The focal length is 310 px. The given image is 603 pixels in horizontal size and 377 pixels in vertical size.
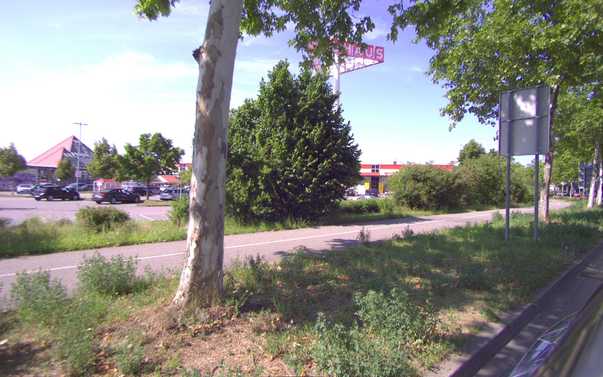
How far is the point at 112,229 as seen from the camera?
29.5 ft

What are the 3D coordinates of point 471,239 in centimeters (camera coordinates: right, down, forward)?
(491, 149, 878)

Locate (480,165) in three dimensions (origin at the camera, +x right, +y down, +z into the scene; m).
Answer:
(18.21, -1.87, 31.04)

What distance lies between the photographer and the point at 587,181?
1509 inches

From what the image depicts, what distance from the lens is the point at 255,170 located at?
1194 cm

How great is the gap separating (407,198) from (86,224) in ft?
54.1

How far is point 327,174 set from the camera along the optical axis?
40.9ft

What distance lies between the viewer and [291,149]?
12991 millimetres

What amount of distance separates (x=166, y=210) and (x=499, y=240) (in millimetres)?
10212

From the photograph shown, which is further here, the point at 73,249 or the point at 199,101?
the point at 73,249

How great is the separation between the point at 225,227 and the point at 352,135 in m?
7.46

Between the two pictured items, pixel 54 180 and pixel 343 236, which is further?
pixel 54 180

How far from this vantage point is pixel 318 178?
40.5 ft

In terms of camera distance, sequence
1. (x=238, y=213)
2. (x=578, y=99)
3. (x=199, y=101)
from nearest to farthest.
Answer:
(x=199, y=101), (x=238, y=213), (x=578, y=99)

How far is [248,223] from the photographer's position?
1130 centimetres

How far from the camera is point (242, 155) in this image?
38.2 feet

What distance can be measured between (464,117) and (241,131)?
11.2 metres

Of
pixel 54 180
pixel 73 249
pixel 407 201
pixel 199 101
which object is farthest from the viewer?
pixel 54 180

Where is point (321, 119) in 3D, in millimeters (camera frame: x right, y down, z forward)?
(1121, -2971, 14820)

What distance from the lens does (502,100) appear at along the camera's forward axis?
8.55 m

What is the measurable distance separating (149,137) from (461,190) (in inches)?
1173

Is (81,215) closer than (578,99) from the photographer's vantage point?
Yes

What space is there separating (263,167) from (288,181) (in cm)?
198
